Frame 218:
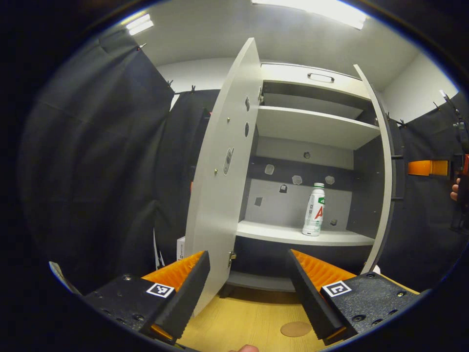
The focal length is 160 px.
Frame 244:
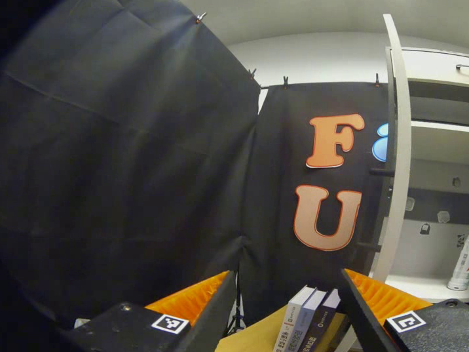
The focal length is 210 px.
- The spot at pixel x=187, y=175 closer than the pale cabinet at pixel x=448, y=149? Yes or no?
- no
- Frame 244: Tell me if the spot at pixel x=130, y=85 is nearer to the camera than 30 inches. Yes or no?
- yes
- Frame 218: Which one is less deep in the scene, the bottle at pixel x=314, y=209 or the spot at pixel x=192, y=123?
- the bottle at pixel x=314, y=209
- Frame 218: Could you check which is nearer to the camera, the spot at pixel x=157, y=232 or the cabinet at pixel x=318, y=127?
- the cabinet at pixel x=318, y=127
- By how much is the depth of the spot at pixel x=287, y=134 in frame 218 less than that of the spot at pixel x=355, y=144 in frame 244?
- 5.9 inches
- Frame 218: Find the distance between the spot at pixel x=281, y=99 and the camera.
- 23.7 inches
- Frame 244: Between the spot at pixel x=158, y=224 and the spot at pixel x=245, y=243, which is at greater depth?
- the spot at pixel x=245, y=243
